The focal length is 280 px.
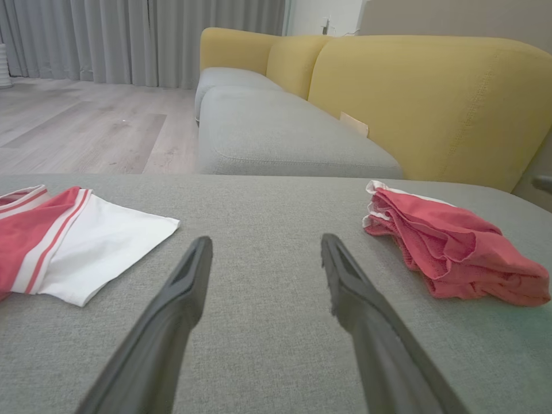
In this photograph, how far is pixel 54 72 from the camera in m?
3.126

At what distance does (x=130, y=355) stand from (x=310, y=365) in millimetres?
177

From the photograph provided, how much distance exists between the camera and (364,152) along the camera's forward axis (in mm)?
813

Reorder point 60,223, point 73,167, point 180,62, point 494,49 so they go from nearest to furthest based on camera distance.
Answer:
point 60,223 → point 494,49 → point 73,167 → point 180,62

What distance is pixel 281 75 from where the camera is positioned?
2170mm

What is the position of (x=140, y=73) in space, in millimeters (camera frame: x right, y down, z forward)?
(-1635, -1605, 3344)

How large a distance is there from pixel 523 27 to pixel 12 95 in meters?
3.355

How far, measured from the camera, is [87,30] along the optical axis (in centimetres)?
303.4

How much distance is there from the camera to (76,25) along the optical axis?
2976 millimetres

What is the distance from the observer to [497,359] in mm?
231

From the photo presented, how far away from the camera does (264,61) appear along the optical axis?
2709 millimetres

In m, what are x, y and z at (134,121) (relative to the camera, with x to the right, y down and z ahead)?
(-1.028, -0.624, 2.021)

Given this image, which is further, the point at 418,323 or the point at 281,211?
the point at 281,211

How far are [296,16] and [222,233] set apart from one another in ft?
10.779

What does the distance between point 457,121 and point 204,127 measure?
742 millimetres

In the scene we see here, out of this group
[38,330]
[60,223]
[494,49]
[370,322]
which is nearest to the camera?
[370,322]

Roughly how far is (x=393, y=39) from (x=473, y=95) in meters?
0.486

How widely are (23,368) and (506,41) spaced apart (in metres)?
1.045

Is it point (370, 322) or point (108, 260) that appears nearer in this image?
point (370, 322)

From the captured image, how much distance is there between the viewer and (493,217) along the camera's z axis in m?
0.463

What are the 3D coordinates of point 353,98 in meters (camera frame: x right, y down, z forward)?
(0.321, -0.453, 1.194)

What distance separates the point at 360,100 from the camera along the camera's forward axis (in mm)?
1138

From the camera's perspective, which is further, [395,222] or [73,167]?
[73,167]
